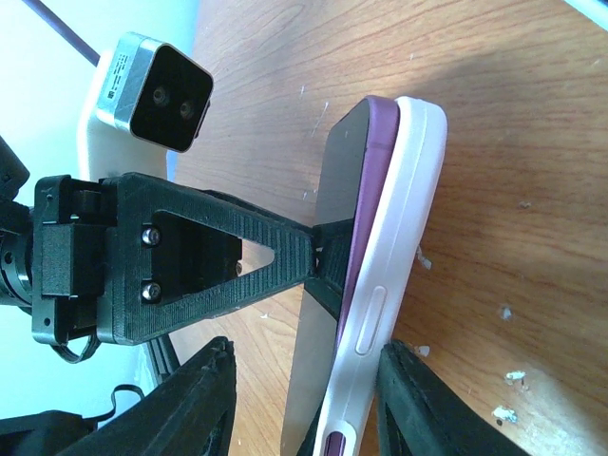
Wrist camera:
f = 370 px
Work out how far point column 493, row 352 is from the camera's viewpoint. About 10.5 centimeters.
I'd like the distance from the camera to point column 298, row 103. About 22.0 centimeters.
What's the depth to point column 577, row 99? About 9.2 centimeters.
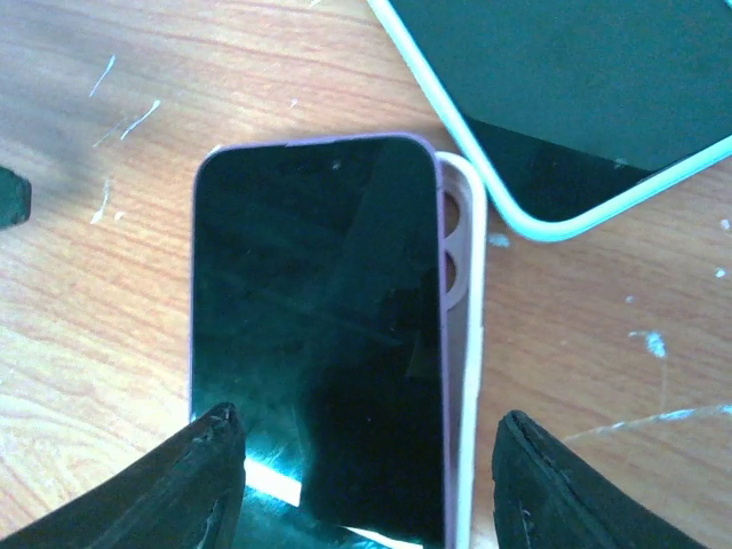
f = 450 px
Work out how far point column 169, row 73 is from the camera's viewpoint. About 17.1 centimeters.
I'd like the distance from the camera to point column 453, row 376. About 12.6 centimeters.
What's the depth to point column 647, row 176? About 11.1 centimeters.
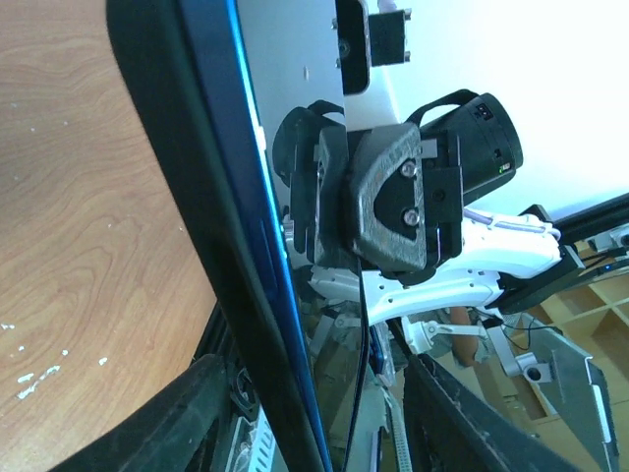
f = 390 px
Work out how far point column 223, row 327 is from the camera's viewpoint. About 47.0 centimeters.
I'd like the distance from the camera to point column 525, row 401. About 326.6 centimeters.
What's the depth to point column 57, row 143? About 35.4 centimeters.
